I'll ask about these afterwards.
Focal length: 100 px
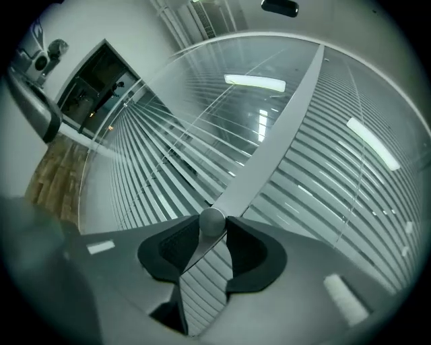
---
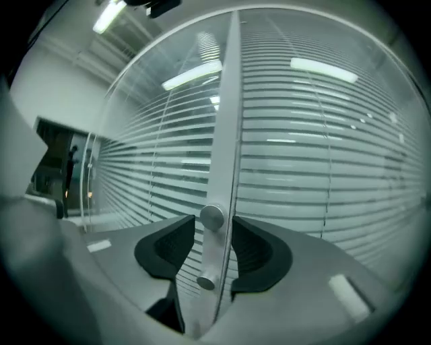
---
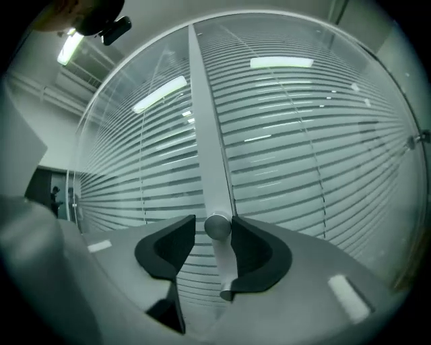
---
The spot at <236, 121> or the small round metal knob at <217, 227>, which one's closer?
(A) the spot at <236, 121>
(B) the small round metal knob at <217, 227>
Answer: B
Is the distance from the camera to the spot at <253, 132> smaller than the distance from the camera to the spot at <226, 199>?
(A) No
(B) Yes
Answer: A
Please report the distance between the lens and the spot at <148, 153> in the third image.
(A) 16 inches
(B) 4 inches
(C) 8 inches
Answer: C
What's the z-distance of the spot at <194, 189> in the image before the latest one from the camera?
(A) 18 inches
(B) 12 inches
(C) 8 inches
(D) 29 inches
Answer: C
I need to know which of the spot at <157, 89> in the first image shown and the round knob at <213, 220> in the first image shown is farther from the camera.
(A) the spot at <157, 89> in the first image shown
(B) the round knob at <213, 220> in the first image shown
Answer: A
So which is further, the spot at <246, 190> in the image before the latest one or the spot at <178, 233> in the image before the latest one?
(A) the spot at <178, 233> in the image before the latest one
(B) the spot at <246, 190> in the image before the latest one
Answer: B
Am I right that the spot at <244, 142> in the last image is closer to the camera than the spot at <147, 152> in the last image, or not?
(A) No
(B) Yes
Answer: B
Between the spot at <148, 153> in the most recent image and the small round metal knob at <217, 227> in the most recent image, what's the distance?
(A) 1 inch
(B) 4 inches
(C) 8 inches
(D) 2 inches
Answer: C
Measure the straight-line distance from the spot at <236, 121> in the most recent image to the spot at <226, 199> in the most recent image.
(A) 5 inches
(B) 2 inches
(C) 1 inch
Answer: A
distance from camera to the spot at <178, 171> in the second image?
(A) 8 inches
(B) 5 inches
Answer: A
